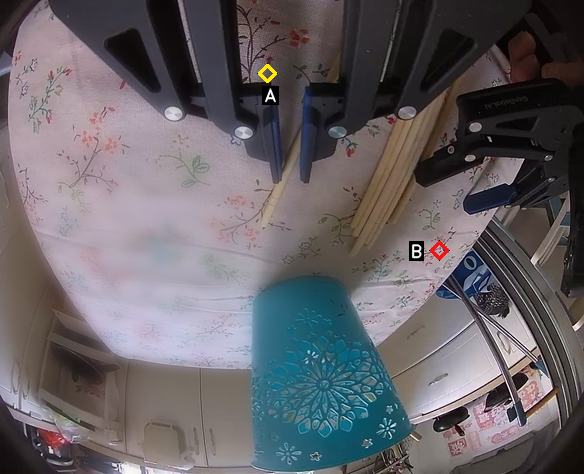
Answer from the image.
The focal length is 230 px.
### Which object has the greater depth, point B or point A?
Point B lies farther out.

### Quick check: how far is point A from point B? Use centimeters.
Estimated: 24.1 cm.

